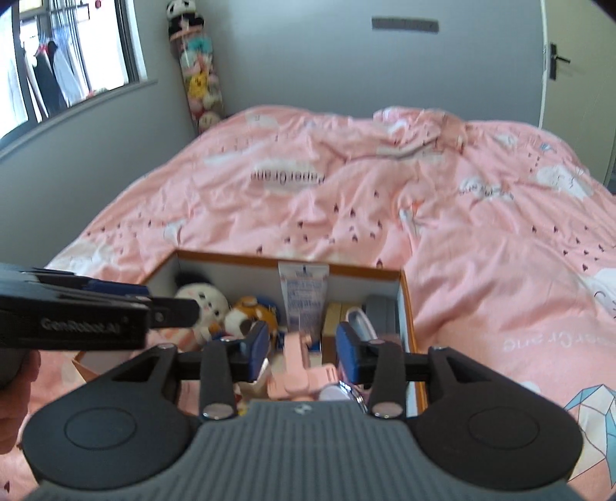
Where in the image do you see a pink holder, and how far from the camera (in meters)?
[297,366], 0.292 meters

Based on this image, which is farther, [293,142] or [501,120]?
[501,120]

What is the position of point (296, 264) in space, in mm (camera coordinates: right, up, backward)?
(-9, -6, -332)

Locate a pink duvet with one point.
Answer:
[385, 200]

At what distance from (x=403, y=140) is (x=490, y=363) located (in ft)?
2.336

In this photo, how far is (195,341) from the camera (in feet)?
1.056

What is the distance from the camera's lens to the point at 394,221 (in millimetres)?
507

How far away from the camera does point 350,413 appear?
5.4 centimetres

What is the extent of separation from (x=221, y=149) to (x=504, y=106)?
1.769m

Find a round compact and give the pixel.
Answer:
(333, 393)

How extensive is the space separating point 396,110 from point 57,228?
1.741m

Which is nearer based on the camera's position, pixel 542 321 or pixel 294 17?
pixel 542 321

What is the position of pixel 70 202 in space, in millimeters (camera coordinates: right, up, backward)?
(-1262, 302, -1147)

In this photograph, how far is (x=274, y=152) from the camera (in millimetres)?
692

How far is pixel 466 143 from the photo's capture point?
0.787 metres

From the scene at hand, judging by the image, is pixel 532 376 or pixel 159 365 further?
pixel 532 376

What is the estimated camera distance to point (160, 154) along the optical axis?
173.8 cm

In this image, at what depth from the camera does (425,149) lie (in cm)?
72.4

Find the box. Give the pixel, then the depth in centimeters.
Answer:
[406,297], 27.7 centimeters

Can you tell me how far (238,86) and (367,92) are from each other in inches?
37.96

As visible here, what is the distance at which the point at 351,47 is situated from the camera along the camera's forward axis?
4.881 feet
